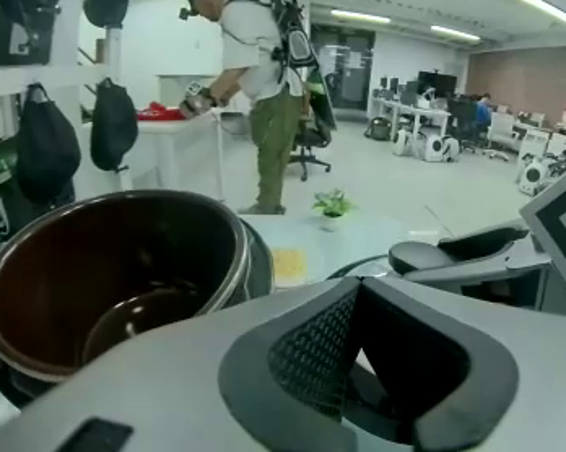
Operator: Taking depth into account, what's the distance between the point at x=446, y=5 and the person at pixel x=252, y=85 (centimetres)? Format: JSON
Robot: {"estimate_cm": 449.5}
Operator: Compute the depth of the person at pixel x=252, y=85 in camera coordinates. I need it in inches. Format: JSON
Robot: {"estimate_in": 45.9}
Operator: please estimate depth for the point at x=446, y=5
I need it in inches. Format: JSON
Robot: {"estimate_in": 99.3}
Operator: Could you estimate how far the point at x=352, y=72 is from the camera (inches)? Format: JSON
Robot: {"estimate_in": 164.4}
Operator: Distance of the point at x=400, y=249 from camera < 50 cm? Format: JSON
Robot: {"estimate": true}
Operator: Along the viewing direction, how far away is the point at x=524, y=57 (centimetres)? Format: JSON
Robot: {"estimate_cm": 251.2}
